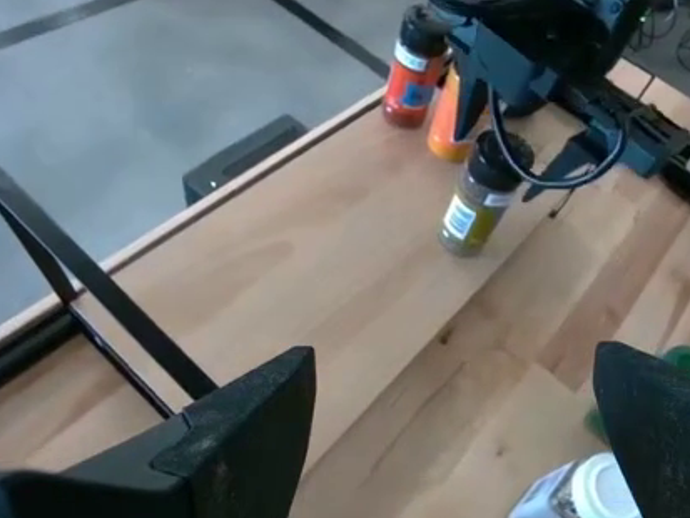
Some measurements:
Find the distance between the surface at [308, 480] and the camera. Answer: Roughly 15.0 inches.
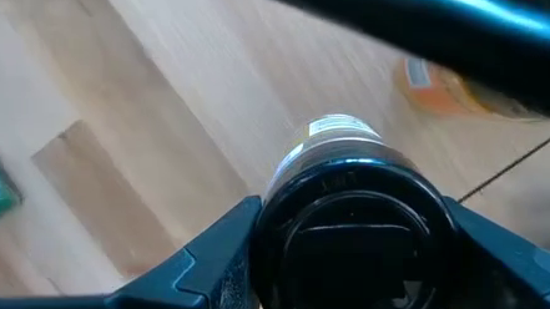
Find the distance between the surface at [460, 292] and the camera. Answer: Roughly 3.2 inches.
